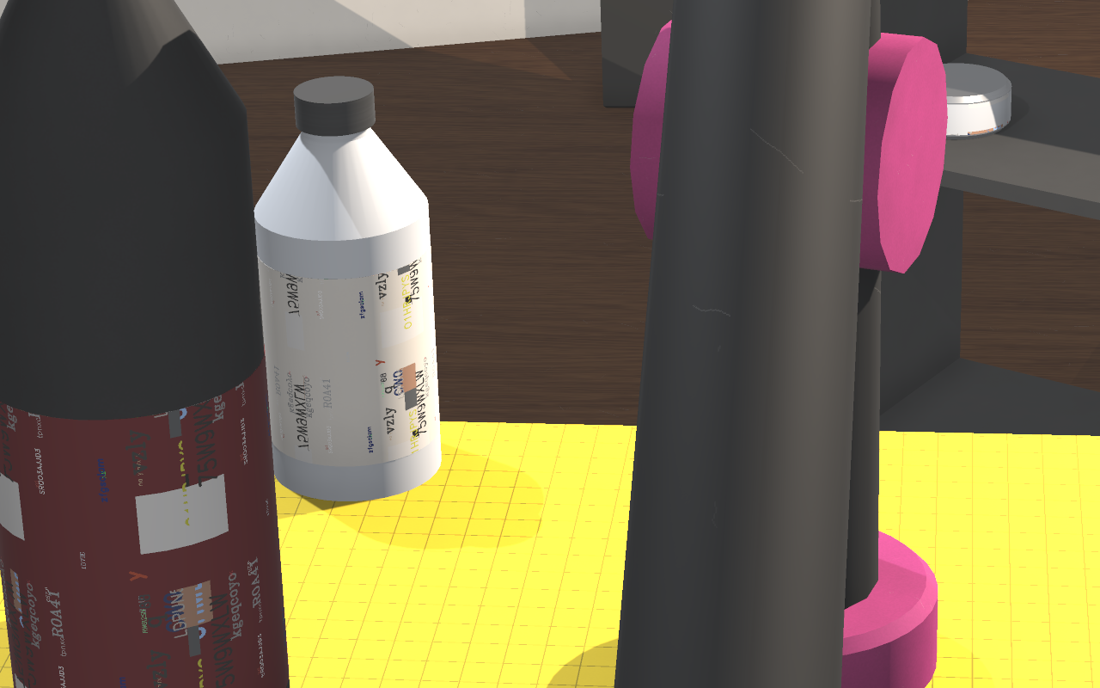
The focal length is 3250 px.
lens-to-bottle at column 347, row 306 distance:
122cm
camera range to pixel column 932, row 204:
106cm
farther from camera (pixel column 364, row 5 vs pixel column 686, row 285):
Pixel column 364, row 5
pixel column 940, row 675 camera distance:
112cm
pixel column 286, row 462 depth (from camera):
126cm
